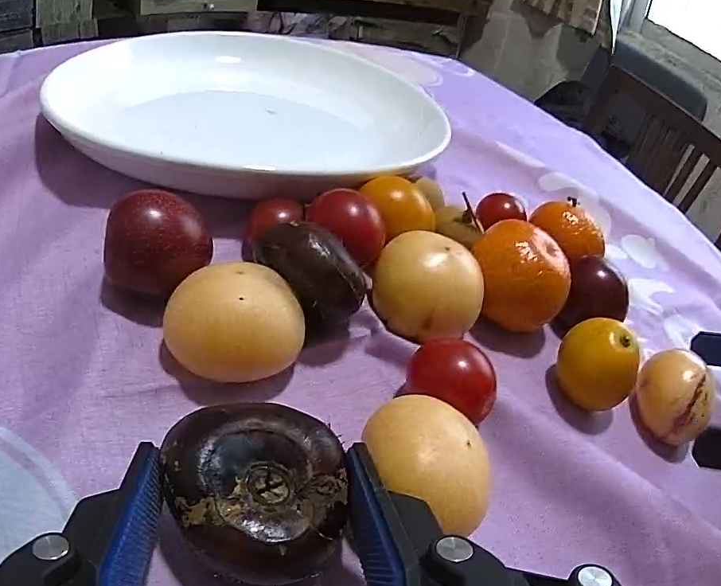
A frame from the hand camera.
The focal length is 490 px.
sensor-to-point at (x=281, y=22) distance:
1305 mm
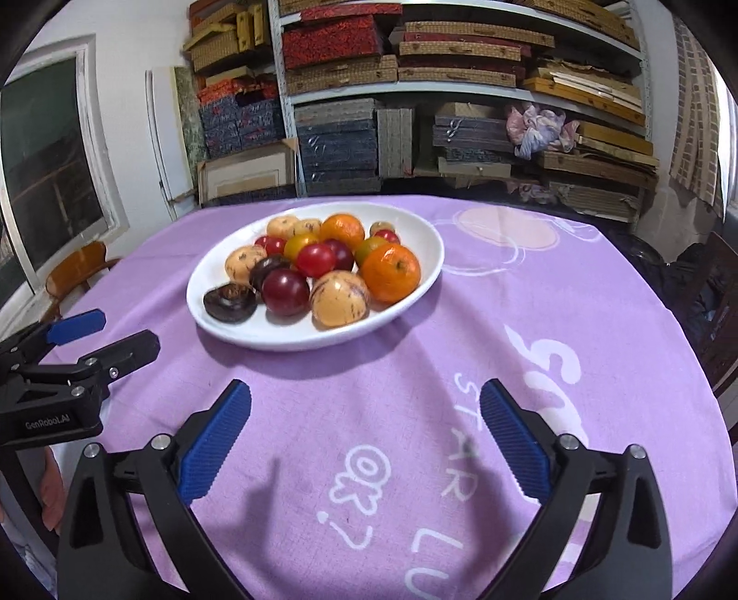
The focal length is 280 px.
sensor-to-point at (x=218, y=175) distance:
1310 mm
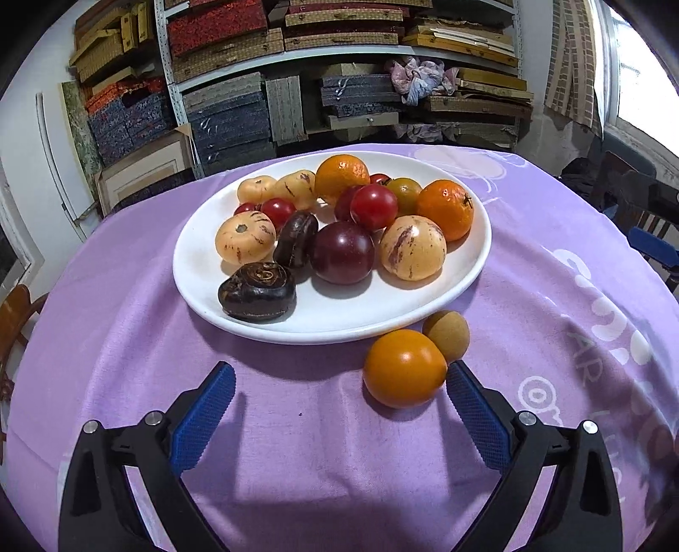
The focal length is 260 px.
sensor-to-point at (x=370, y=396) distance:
128 mm
